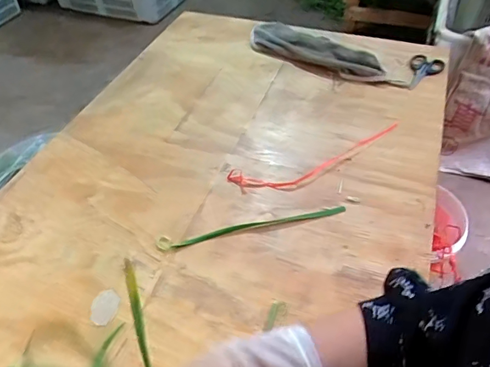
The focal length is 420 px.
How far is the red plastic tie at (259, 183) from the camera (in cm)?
65.4
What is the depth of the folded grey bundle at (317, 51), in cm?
87.1
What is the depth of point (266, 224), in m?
0.560
